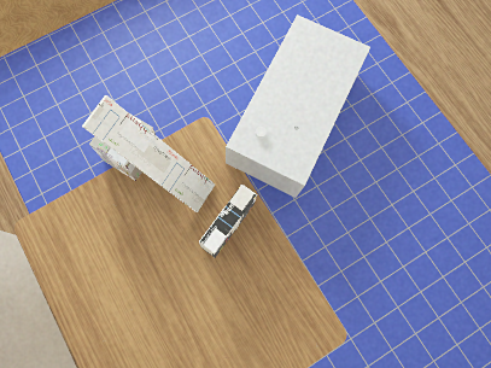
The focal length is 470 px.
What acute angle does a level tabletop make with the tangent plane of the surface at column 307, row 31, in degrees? 0°
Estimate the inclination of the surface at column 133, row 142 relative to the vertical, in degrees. 50°
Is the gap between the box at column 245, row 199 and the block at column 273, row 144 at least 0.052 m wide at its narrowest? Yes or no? no
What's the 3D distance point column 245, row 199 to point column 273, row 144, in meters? 0.079 m
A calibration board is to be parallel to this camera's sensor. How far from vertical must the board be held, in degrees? 77°
